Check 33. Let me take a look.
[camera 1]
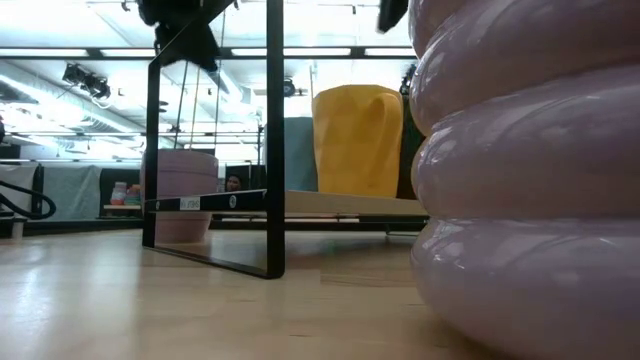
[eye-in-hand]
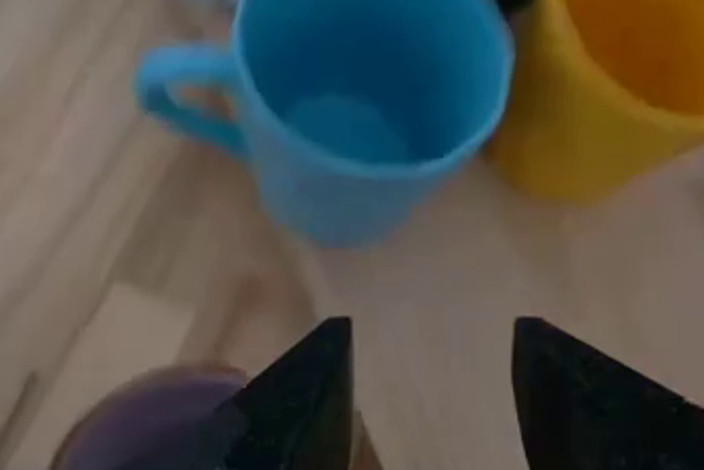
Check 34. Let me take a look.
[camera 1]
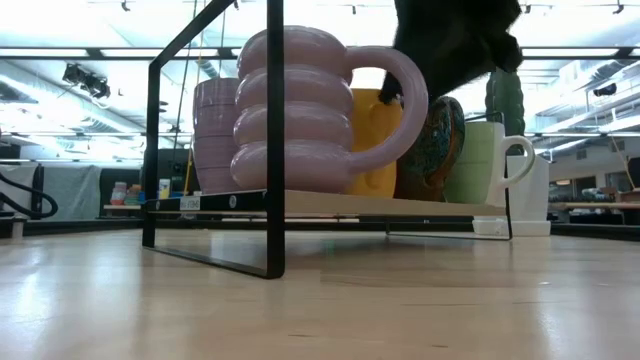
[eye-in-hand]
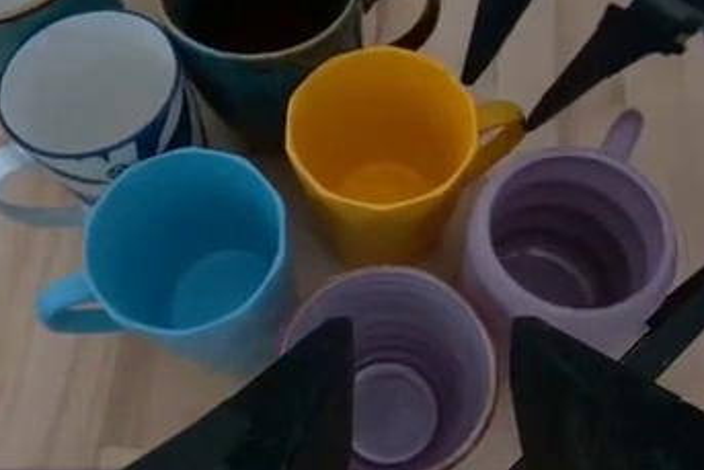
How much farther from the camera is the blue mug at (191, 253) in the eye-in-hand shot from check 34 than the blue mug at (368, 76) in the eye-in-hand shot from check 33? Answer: 0.083 m
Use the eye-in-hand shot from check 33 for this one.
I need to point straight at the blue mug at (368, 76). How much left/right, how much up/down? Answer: left: 0.017 m / up: 0.024 m
